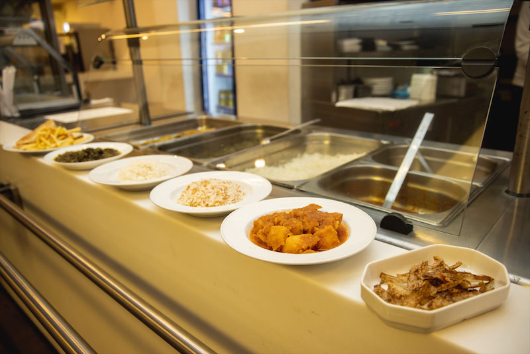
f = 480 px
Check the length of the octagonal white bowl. 19 cm.
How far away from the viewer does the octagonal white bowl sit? 58 cm.
